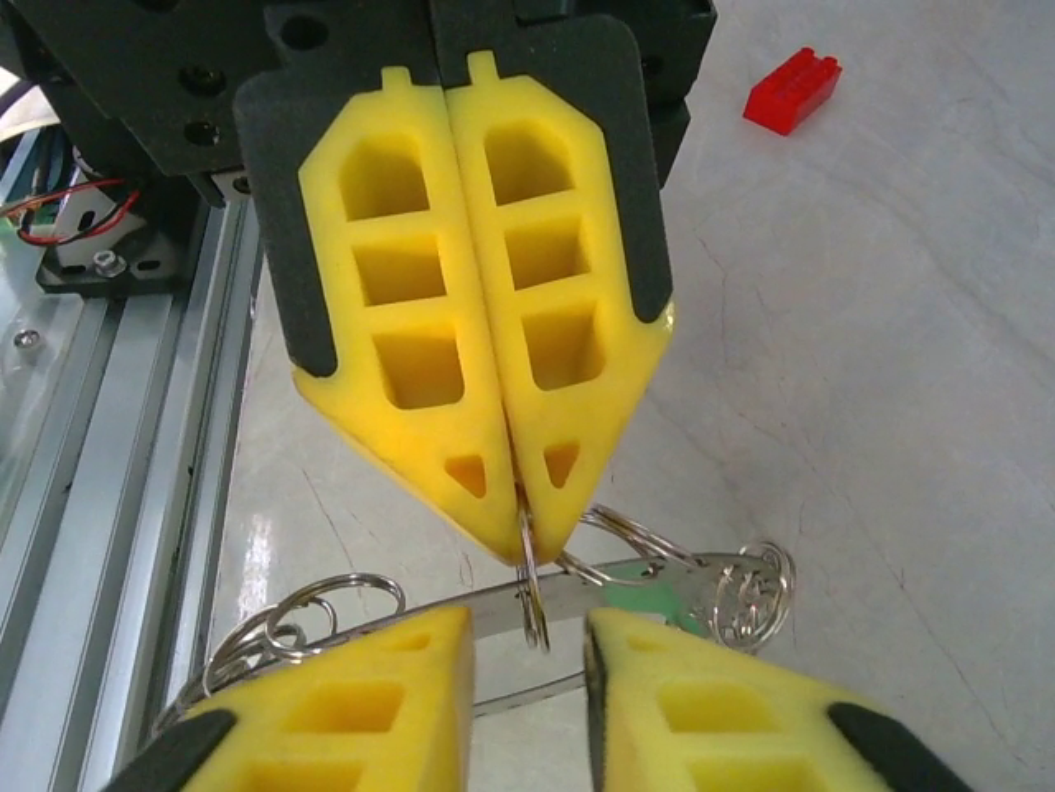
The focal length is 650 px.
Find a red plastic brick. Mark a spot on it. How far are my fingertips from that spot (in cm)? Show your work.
Where the fingertips would meet: pixel (530, 642), depth ~ 9.3 cm
Red plastic brick: pixel (800, 86), depth ~ 39.5 cm
Ahead = object depth - fingertip depth = 39.5 - 9.3 = 30.2 cm
Right of the fingertips ~ 17.1 cm
Down from the fingertips ~ -22.6 cm
Straight-line distance = sqrt(ahead**2 + right**2 + down**2) = sqrt(30.2**2 + 17.1**2 + (-22.6)**2) = 41.4 cm
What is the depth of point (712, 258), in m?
0.34
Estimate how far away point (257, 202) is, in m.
0.08
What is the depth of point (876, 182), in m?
0.38
